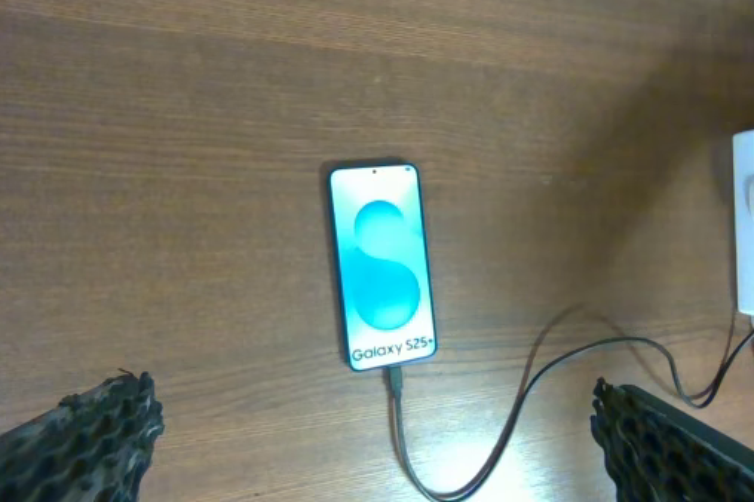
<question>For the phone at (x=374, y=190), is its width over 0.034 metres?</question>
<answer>Yes.</answer>
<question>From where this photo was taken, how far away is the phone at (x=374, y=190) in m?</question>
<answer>Approximately 0.380 metres.</answer>
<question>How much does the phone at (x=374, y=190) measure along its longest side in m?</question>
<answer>Looks like 0.157 metres.</answer>
